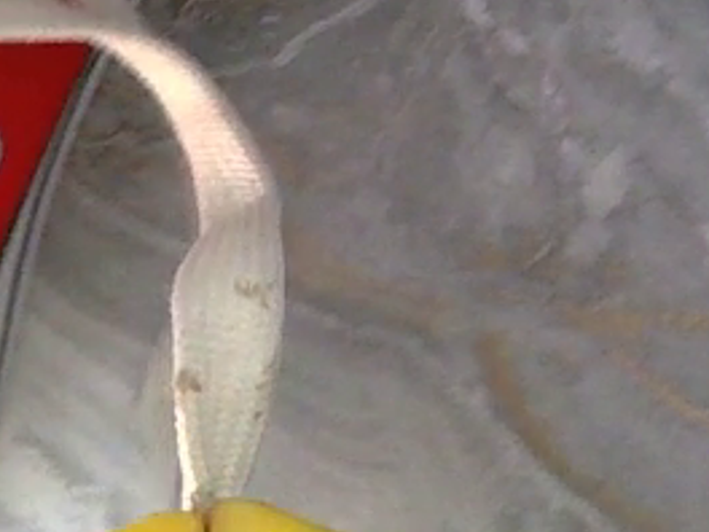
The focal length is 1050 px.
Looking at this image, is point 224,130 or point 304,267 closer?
point 224,130

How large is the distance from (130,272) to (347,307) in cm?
3.3

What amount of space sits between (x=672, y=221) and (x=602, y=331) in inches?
0.70

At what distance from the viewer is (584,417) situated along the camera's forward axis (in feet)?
0.49

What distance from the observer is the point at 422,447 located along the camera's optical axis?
0.15m

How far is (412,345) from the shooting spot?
0.501ft

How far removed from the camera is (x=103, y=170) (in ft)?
0.52

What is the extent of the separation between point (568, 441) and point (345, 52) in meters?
0.06

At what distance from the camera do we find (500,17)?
15.3 centimetres

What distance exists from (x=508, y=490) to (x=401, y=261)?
1.34 inches

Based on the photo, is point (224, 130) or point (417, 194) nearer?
point (224, 130)

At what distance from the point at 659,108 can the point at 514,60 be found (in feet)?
0.07

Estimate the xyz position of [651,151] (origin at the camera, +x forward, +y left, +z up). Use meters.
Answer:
(0.151, -0.040, 0.016)

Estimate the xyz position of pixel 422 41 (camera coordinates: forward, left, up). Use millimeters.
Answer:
(154, -10, 33)

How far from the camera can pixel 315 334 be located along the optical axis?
0.15 metres

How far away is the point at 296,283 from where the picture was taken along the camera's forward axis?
0.15 m

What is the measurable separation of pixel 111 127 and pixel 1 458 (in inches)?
2.10

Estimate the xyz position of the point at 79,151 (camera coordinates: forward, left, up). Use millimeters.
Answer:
(158, 43, 18)

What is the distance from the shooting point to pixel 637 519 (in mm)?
149

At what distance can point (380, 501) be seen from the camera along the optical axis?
0.15 metres
